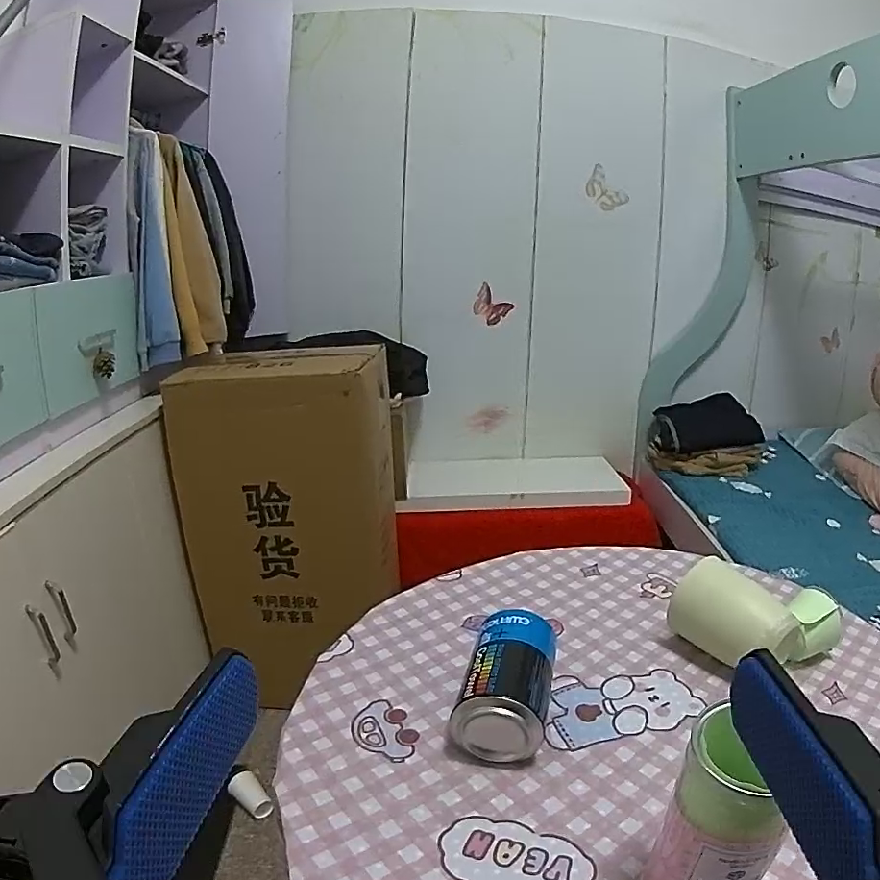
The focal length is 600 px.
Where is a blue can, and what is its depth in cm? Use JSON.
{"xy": [502, 684], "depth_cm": 38.6}
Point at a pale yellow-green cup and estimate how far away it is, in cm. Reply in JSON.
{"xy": [741, 622], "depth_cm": 45.8}
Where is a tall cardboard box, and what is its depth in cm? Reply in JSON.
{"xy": [284, 518], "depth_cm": 119.1}
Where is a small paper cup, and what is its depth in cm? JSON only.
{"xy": [251, 792], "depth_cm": 112.6}
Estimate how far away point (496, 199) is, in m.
1.647
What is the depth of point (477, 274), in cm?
173.2
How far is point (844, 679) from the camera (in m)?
0.454
